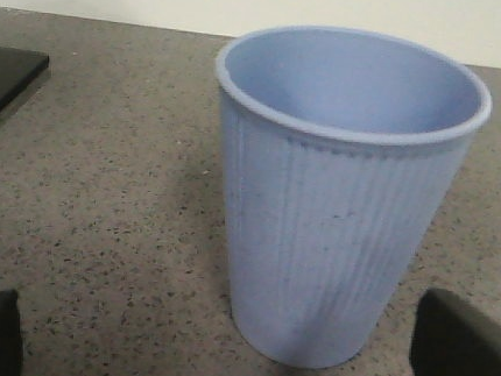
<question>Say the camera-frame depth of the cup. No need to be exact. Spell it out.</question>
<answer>eighteen centimetres</answer>
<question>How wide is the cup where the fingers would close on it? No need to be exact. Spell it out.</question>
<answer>seven centimetres</answer>
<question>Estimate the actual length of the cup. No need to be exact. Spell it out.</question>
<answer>eleven centimetres</answer>
